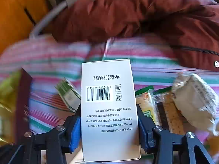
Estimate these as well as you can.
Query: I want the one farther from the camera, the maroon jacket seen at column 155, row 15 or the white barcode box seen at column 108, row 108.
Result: The maroon jacket
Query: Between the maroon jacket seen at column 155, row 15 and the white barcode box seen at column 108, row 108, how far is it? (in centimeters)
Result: 24.5 centimetres
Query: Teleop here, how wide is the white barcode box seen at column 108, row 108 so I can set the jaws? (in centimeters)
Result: 4.9 centimetres
